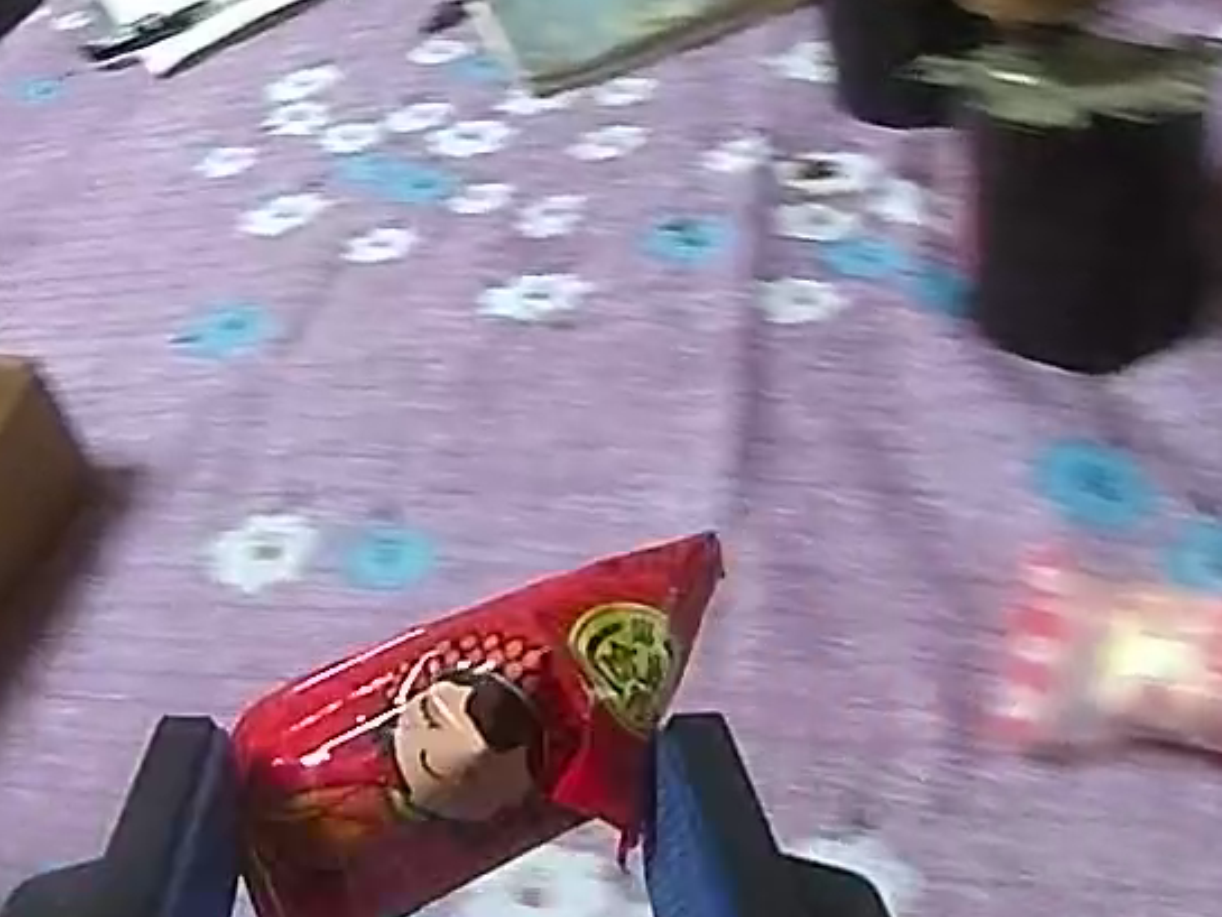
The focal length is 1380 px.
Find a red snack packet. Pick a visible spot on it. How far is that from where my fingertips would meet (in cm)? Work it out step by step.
Where the fingertips would meet: pixel (454, 770), depth ≈ 12.9 cm
Red snack packet: pixel (406, 770), depth ≈ 11.7 cm
Ahead = object depth − fingertip depth = 11.7 − 12.9 = -1.2 cm
Right of the fingertips ≈ -0.4 cm
Down from the fingertips ≈ -0.3 cm
Straight-line distance = √(ahead² + right² + down²) = √((-1.2)² + (-0.4)² + (-0.3)²) = 1.3 cm
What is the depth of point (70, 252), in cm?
44.6
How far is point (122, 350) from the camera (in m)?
0.383
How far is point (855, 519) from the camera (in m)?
0.261
